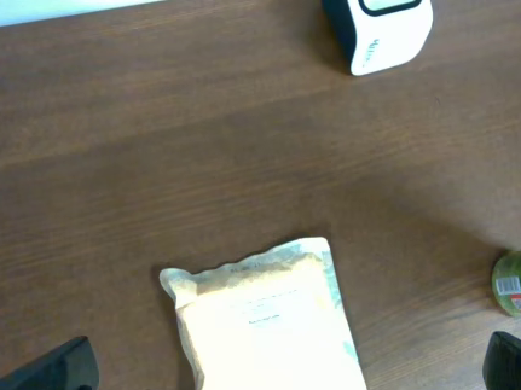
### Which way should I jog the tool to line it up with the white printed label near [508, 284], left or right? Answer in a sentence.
To line up with the white printed label near [508, 284], the gripper must shift right.

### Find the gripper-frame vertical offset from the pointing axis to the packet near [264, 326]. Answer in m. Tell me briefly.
The gripper should go 0.151 meters down.

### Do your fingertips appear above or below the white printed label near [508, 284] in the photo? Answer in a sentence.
The fingertips appear below the white printed label near [508, 284] in the photo.

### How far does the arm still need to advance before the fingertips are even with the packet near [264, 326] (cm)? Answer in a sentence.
The remaining forward travel before the fingers are even with the packet near [264, 326] is 18.1 centimeters.

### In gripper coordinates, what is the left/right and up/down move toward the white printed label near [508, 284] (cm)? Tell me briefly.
Move 19.9 centimeters right and 14.2 centimeters down.

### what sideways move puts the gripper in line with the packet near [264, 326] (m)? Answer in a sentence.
For the fingers to line up with the packet near [264, 326], the hand should shift 0.024 meters left.

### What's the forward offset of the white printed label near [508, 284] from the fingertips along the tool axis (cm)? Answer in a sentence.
Measured along the approach axis, the fingertips are short of the white printed label near [508, 284] by 22.7 centimeters.

